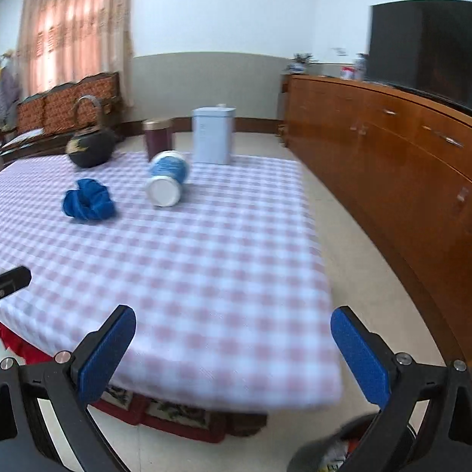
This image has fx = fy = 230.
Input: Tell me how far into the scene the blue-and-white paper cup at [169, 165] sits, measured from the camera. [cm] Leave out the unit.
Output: 34.6
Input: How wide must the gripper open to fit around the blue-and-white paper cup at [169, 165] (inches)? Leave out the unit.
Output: 2.0
